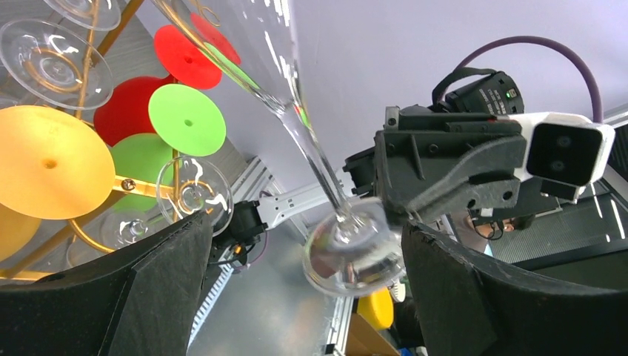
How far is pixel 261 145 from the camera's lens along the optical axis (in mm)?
940

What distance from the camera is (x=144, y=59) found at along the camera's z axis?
0.74 meters

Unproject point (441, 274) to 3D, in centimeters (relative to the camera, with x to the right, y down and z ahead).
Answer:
(3.9, 2.9, 9.8)

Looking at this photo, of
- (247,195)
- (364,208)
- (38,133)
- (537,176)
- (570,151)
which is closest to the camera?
(364,208)

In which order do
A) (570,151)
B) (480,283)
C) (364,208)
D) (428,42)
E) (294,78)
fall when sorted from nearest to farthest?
(480,283)
(294,78)
(364,208)
(570,151)
(428,42)

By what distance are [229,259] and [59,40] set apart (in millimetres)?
565

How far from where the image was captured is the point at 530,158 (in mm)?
244

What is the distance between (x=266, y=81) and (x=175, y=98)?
21.3cm

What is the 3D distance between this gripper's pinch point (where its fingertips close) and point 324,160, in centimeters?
2.9

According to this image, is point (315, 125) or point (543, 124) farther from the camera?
point (315, 125)

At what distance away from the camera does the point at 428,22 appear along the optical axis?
26.58 inches

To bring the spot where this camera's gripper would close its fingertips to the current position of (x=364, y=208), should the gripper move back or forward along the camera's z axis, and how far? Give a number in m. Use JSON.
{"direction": "forward", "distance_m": 0.023}

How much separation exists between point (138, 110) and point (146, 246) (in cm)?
33.8

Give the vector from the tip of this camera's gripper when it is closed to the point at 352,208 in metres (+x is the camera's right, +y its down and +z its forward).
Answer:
(0.023, -0.003, 0.021)

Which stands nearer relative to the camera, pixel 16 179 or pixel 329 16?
pixel 16 179

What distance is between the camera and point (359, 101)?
0.80m

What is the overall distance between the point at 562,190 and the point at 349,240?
0.597 ft

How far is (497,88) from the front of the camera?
29.1 centimetres

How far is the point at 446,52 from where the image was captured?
0.70 m

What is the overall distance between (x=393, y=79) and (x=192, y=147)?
1.924 ft

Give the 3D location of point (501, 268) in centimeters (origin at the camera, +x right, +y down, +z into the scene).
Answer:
(4.9, 2.3, 8.2)

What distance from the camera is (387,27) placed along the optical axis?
700mm

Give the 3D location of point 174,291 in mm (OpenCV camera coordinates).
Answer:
(-45, 36, 102)

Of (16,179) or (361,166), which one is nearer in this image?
(16,179)

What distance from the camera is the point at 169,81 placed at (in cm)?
35.8

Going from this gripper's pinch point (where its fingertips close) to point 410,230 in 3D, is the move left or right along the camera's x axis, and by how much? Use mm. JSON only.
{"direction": "right", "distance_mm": 42}

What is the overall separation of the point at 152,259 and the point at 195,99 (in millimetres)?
263
